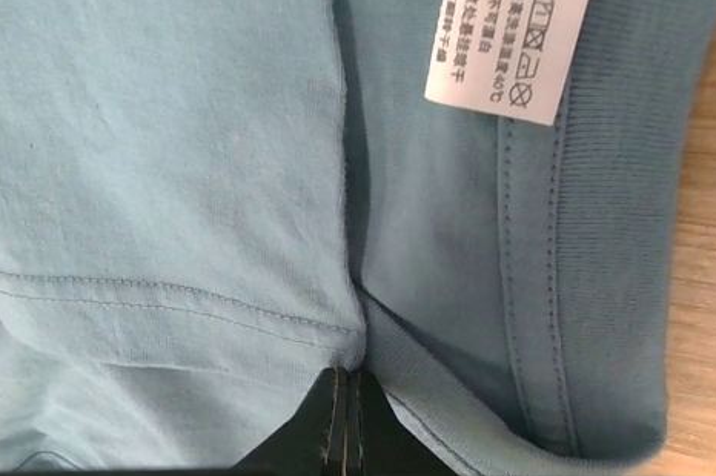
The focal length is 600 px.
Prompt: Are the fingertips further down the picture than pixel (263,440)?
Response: No.

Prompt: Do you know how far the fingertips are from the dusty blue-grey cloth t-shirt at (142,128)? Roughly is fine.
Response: About 8 cm.

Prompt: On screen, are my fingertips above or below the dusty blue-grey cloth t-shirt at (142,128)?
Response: Below.

